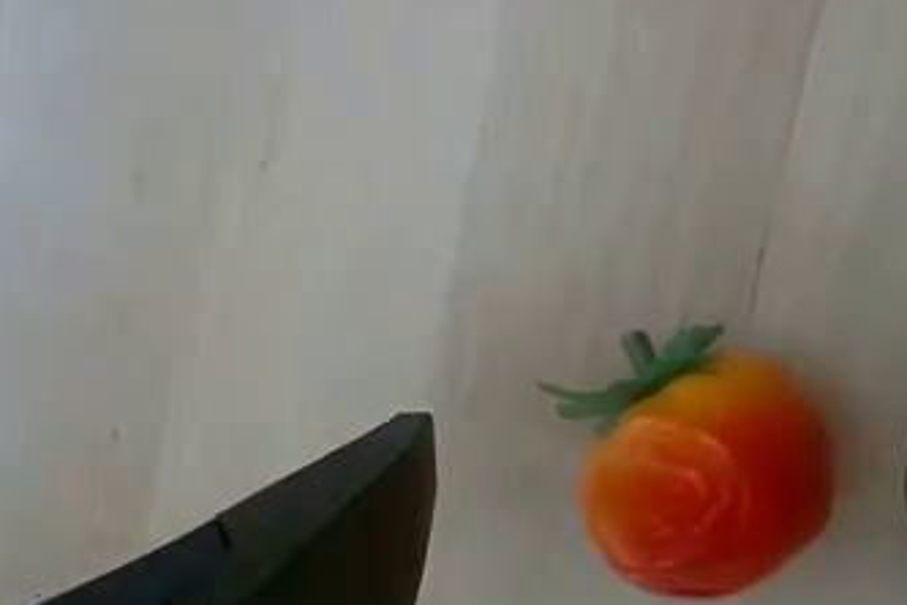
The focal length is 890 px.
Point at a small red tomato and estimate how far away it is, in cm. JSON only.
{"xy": [706, 481], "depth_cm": 10.2}
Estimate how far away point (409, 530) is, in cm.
10.8
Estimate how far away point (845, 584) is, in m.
0.127
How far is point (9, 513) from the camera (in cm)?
15.7
